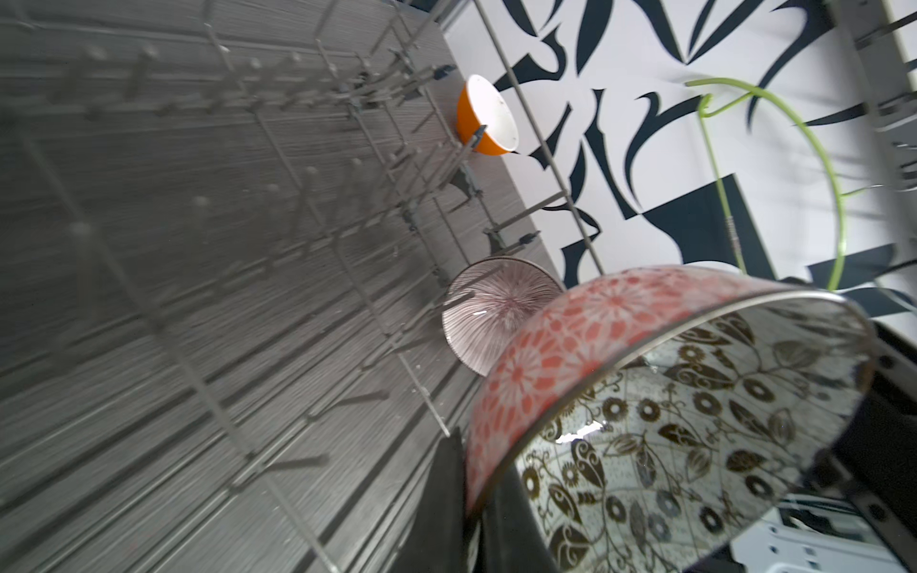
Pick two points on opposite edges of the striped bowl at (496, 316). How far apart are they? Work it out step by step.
Physical size: about 10.2 cm
Opposite edges: (451, 348), (529, 261)
Apparent size = sqrt((529 - 451)^2 + (348 - 261)^2) = 117 px
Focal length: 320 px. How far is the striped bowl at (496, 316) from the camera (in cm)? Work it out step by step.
Distance = focal length * physical size / apparent size = 320 * 10.2 / 117 = 27.9 cm
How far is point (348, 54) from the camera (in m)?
0.38
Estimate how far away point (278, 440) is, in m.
0.21
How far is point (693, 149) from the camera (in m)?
0.50
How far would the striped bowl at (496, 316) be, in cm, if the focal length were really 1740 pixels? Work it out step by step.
Distance = focal length * physical size / apparent size = 1740 * 10.2 / 117 = 151.7 cm
